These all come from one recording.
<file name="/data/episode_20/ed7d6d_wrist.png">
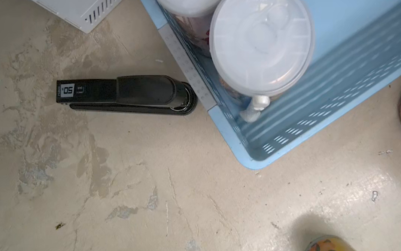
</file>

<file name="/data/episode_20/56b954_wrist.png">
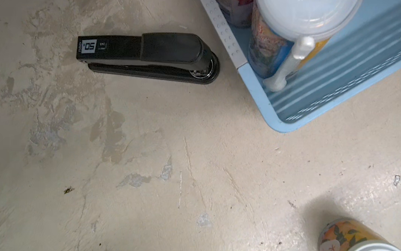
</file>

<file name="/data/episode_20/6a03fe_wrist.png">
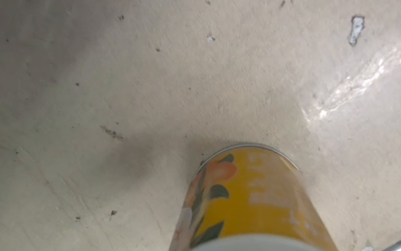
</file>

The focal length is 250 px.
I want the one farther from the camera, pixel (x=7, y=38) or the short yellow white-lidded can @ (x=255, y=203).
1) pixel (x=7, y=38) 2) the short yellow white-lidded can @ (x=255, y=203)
1

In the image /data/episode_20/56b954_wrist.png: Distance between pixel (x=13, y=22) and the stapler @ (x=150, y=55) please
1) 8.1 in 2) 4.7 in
1

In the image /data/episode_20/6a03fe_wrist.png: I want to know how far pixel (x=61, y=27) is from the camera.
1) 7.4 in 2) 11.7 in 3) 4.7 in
3

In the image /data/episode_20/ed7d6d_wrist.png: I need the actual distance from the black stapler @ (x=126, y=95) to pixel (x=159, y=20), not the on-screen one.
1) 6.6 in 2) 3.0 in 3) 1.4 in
2

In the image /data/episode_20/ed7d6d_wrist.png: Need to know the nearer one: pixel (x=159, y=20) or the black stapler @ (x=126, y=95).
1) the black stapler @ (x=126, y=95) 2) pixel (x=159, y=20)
2

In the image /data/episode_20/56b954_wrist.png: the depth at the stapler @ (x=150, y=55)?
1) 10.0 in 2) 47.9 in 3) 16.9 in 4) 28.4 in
1

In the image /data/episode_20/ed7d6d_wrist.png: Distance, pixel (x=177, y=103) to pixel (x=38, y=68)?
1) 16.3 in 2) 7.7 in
2

